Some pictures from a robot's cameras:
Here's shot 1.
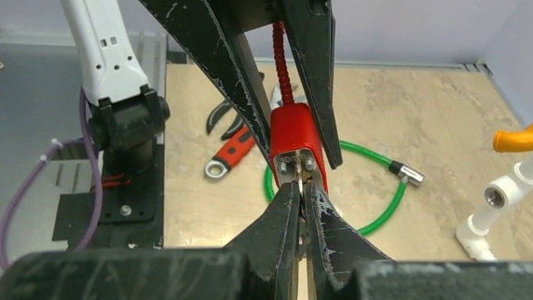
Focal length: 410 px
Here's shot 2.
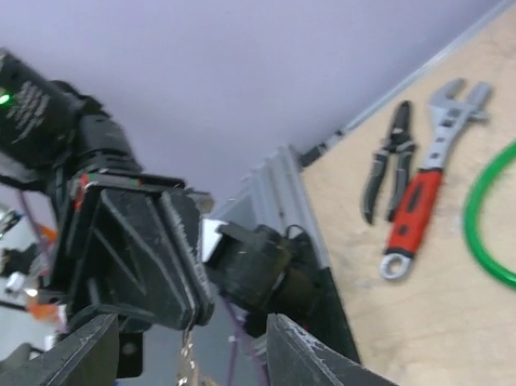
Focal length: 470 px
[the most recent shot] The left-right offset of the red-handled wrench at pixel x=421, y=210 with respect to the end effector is 9.4 inches to the right.
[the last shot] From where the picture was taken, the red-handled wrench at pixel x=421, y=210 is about 19.4 inches away.
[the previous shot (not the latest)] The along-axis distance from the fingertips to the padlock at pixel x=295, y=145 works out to 0.6 inches.
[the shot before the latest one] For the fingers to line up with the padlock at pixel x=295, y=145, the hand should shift 0.1 inches to the left.
